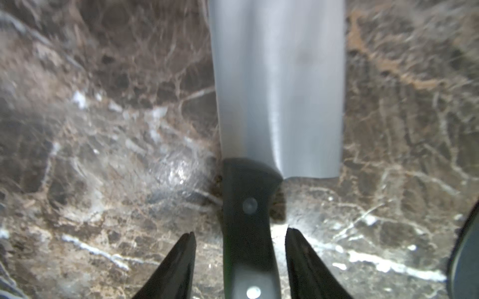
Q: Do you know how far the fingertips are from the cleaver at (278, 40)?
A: roughly 10 centimetres
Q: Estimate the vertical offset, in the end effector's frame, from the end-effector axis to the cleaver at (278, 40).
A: up: 9 centimetres
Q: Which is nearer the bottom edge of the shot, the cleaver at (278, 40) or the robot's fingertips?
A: the robot's fingertips
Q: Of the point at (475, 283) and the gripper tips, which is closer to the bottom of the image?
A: the point at (475, 283)
